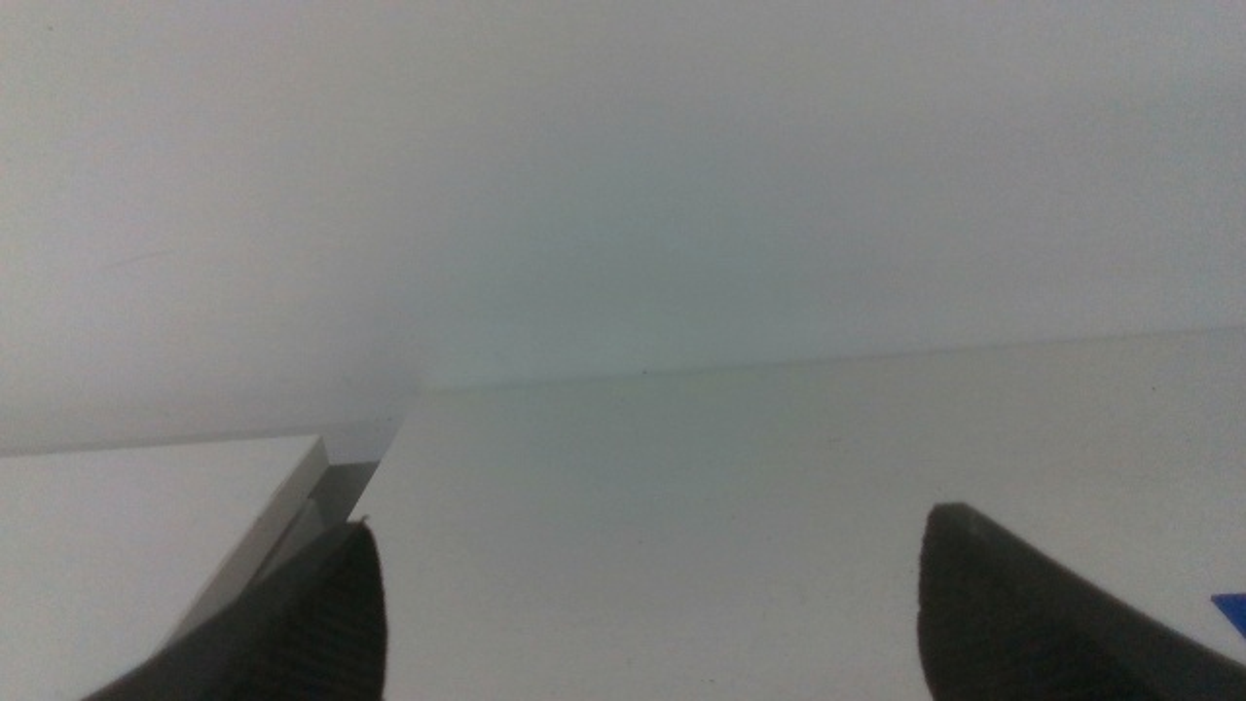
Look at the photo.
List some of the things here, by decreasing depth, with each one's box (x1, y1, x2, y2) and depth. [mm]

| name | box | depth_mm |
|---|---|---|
| white table | [0, 436, 327, 699] | 509 |
| white table | [354, 331, 1246, 701] | 465 |

